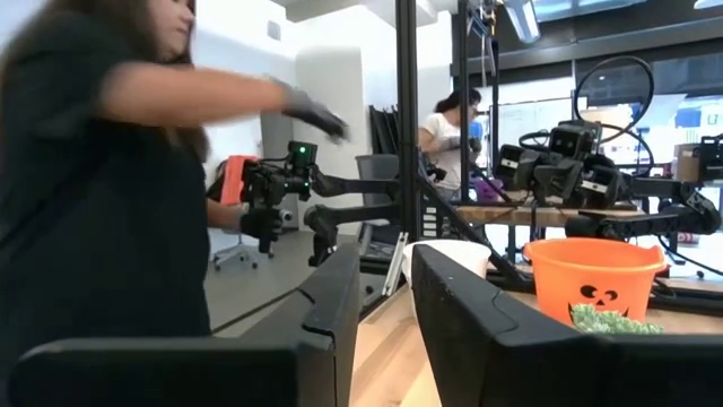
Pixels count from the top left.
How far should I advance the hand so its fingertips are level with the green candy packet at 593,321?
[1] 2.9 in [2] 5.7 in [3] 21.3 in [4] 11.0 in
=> [2] 5.7 in
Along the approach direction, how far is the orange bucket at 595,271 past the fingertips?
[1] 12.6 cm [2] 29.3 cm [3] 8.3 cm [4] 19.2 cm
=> [2] 29.3 cm
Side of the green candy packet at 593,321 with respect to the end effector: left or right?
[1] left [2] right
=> [2] right
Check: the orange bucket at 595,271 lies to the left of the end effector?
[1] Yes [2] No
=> [2] No
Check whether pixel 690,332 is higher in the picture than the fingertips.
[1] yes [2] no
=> [2] no
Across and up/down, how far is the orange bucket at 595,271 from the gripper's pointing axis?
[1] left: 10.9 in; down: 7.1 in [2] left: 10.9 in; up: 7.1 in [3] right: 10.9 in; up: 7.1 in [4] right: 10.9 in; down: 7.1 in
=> [4] right: 10.9 in; down: 7.1 in
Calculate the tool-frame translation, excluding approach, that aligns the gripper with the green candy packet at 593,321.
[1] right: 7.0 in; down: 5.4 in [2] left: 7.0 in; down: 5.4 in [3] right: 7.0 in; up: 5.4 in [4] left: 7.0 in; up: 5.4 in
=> [1] right: 7.0 in; down: 5.4 in
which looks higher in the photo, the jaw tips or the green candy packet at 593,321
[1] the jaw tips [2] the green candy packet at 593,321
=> [1] the jaw tips
